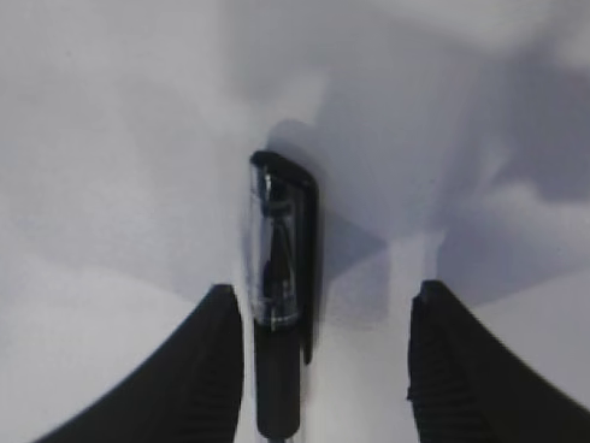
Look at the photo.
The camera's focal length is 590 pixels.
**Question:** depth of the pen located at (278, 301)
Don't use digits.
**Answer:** thirteen centimetres

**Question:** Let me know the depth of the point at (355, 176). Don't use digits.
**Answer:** twelve centimetres

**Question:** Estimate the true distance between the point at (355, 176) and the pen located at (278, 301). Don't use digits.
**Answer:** three centimetres

